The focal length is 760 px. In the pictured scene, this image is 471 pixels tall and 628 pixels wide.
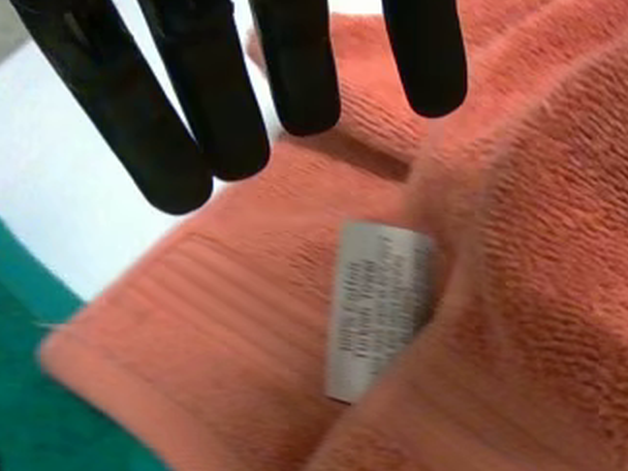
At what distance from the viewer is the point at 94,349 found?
0.267 m

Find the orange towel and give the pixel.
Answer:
(607, 470)

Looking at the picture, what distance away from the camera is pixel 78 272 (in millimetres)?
333

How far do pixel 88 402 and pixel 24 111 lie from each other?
11.16 inches

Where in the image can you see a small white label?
(376, 311)

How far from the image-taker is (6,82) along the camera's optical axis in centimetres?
54.2

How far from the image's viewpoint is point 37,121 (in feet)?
1.535

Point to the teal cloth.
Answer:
(47, 470)

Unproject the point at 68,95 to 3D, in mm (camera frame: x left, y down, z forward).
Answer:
(140, -80, 470)

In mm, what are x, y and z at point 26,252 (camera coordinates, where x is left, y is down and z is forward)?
(126, 9, 356)

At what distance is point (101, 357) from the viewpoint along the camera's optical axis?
0.860 ft

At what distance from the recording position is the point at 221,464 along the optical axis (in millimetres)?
212

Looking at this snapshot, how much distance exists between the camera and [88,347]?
0.883 feet

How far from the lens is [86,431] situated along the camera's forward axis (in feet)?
0.812
